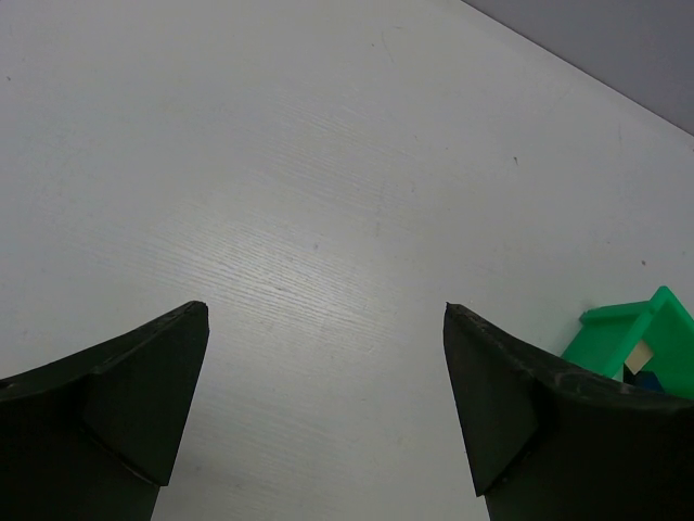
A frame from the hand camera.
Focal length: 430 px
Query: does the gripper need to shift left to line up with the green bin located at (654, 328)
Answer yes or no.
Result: no
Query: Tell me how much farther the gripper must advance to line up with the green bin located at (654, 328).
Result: approx. 14.4 cm
